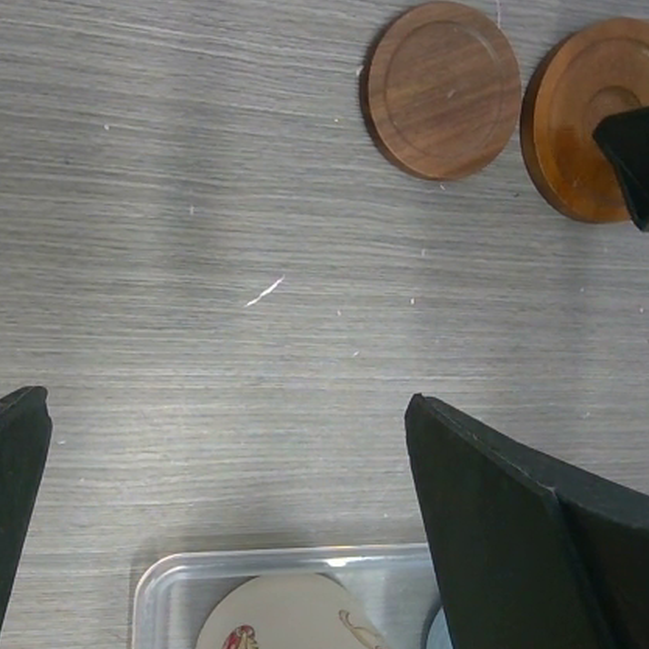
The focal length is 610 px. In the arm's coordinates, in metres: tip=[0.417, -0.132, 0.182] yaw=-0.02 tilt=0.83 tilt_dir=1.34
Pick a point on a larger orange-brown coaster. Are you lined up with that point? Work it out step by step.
Larger orange-brown coaster: pixel (620, 64)
Going straight down, the gripper lands at: (158, 340)
Error right in the image ≈ 0.250 m
Error up in the image ≈ 0.152 m
Image right, in the arm's axes = (cos(yaw), sin(yaw)) = (cos(-0.02), sin(-0.02)) = (1.000, -0.020)
Image up, in the arm's axes = (-sin(yaw), cos(yaw)) = (0.020, 1.000)
Move = error right · image right + error up · image up = 0.250 · (1.000, -0.020) + 0.152 · (0.020, 1.000) = (0.253, 0.147) m
Goal = tip + move = (0.417, -0.132) + (0.253, 0.147) = (0.670, 0.015) m
Distance to move = √(0.253² + 0.147²) = 0.293 m
Lined up (within 0.02 m)? 0.293 ≥ 0.02, so no
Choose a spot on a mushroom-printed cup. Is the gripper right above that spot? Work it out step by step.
Mushroom-printed cup: pixel (288, 640)
Going straight down, the gripper lands at: (158, 340)
Error right in the image ≈ 0.054 m
Error up in the image ≈ -0.133 m
Image right, in the arm's axes = (cos(yaw), sin(yaw)) = (cos(-0.02), sin(-0.02)) = (1.000, -0.020)
Image up, in the arm's axes = (-sin(yaw), cos(yaw)) = (0.020, 1.000)
Move = error right · image right + error up · image up = 0.054 · (1.000, -0.020) + (-0.133) · (0.020, 1.000) = (0.051, -0.134) m
Goal = tip + move = (0.417, -0.132) + (0.051, -0.134) = (0.468, -0.266) m
Distance to move = √(0.051² + (-0.134)²) = 0.143 m
Lined up (within 0.02 m)? 0.143 ≥ 0.02, so no
